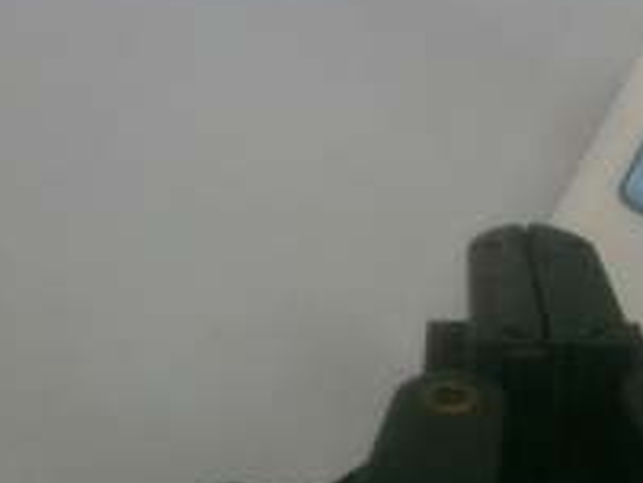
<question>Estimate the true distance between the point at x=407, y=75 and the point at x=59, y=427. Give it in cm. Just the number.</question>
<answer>12.3</answer>
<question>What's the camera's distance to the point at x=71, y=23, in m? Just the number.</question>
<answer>0.213</answer>
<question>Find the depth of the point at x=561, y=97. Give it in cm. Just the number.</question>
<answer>18.5</answer>
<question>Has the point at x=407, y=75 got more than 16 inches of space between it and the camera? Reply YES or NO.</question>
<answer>NO</answer>
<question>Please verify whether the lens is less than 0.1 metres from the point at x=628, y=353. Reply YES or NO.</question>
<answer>YES</answer>
